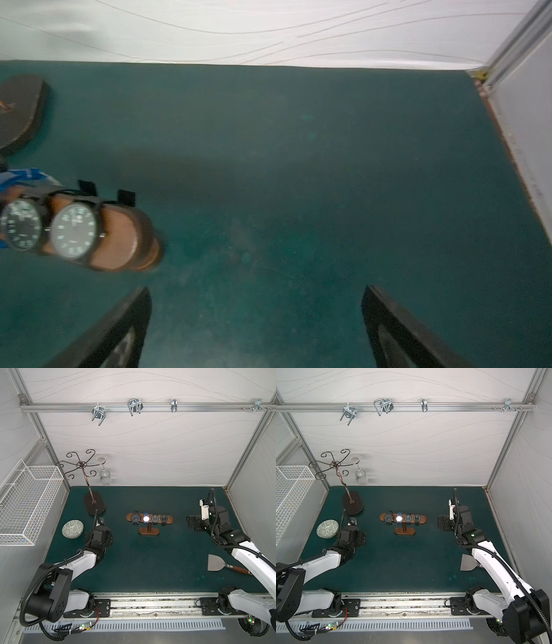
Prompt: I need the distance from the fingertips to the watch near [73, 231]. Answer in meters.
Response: Approx. 0.158 metres.

